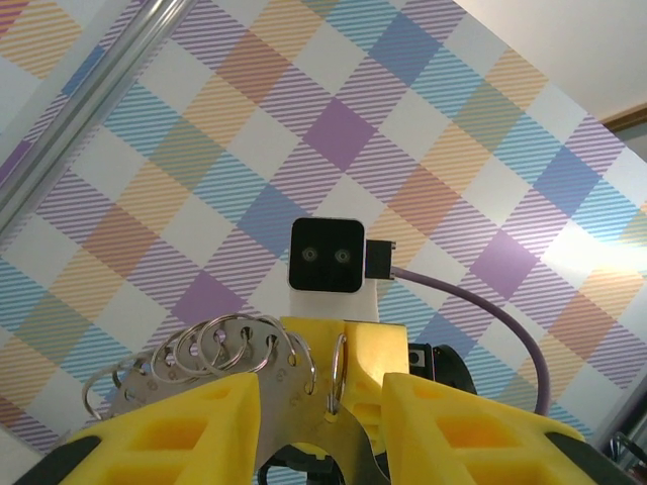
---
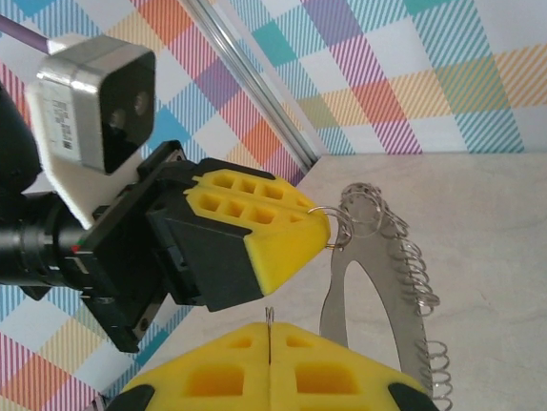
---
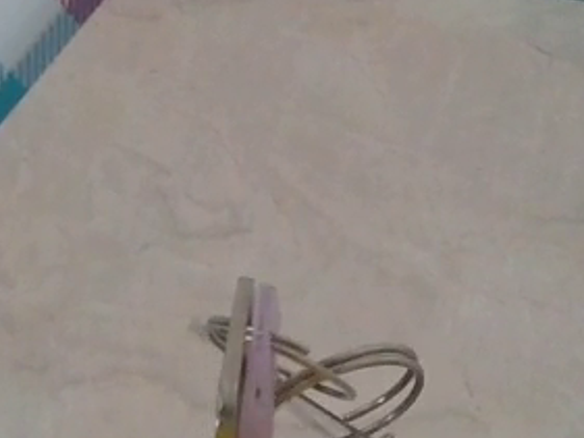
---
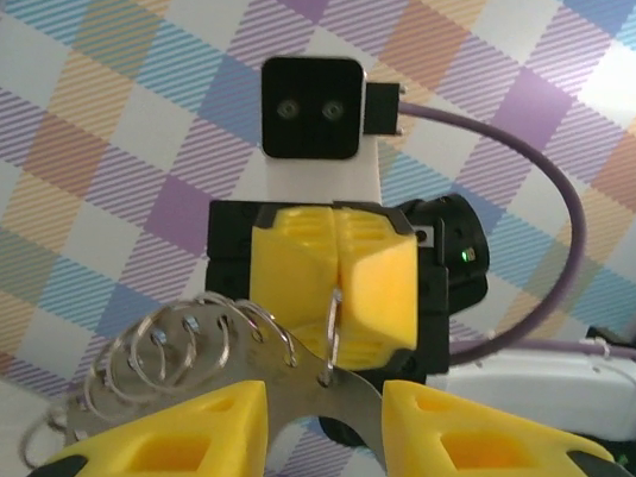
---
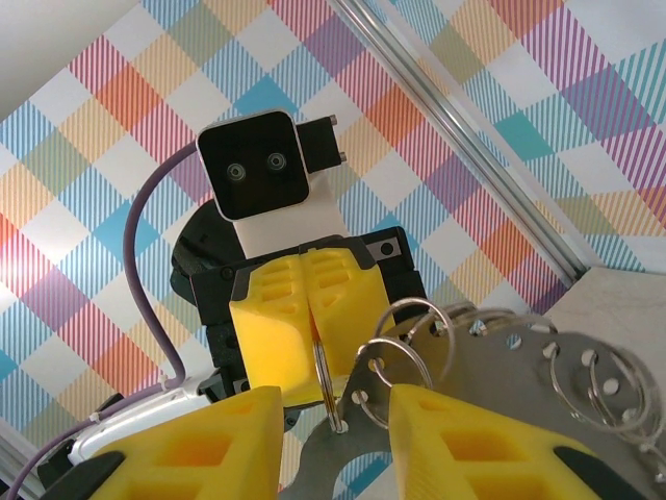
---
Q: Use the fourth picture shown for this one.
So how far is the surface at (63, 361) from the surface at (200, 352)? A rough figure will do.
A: 692 millimetres
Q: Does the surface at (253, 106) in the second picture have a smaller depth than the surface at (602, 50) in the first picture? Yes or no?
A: Yes
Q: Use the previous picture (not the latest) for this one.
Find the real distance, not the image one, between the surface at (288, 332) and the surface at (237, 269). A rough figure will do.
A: 78 millimetres
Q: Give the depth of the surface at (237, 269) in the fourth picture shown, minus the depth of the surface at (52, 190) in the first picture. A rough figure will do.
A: -433 millimetres
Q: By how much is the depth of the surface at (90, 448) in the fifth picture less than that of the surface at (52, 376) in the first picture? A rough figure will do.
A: 282 millimetres
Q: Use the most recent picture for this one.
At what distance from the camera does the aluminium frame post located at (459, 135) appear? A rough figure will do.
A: 785 millimetres
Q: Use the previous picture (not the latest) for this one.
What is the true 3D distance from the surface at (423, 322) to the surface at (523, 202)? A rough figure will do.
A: 533 millimetres
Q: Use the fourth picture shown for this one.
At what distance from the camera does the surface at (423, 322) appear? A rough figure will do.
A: 190 millimetres
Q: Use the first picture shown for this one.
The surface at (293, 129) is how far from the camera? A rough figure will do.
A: 639 millimetres
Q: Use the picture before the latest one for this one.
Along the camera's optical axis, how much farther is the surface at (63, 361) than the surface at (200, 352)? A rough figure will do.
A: 578 millimetres
